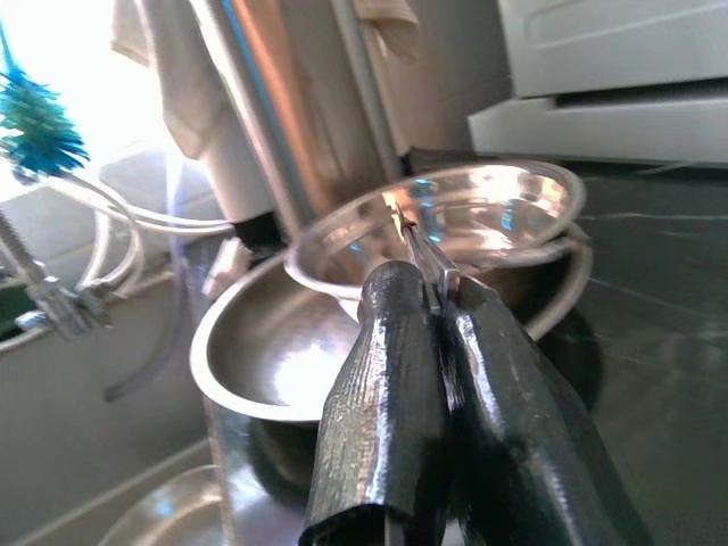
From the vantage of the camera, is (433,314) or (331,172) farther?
(331,172)

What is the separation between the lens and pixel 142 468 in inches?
21.75

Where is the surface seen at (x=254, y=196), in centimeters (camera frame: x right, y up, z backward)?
(-11.1, 7.0, -45.4)

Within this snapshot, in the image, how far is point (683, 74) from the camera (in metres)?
0.348

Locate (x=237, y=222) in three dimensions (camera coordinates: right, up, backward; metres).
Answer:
(-0.133, 0.045, -0.470)

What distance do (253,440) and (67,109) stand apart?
12.96 inches

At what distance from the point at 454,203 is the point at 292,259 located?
0.097 m

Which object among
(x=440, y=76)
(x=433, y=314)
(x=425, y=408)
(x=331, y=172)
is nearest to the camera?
(x=425, y=408)

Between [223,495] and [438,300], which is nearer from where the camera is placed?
[438,300]

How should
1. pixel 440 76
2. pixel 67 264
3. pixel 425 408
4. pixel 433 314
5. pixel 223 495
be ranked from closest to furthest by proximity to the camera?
pixel 425 408
pixel 433 314
pixel 223 495
pixel 67 264
pixel 440 76

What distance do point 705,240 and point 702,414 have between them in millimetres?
124

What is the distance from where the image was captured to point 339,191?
36.0 centimetres

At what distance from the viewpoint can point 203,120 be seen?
409 millimetres

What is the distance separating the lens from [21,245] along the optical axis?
362 millimetres

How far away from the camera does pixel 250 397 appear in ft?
0.656

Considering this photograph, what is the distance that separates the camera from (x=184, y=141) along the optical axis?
1.348ft

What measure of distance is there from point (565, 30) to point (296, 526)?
1.498ft

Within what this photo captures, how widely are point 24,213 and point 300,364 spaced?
0.413 m

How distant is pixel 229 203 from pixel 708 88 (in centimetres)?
42.2

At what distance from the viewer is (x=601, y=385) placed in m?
0.173

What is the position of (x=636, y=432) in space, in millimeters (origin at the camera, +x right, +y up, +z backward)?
(92, -57, -152)

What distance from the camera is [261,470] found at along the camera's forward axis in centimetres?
18.5

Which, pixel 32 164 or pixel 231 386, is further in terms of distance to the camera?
pixel 32 164
